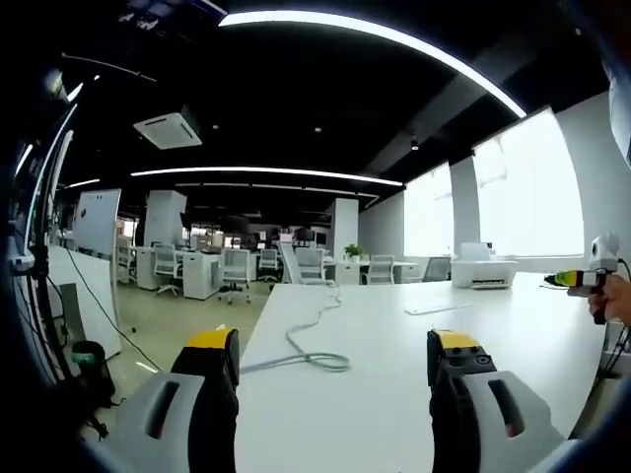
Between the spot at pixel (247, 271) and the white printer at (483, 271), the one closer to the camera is the white printer at (483, 271).
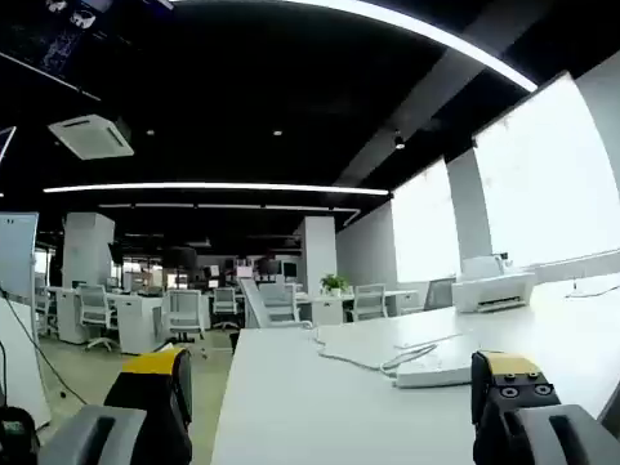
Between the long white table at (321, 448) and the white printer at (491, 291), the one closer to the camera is the long white table.
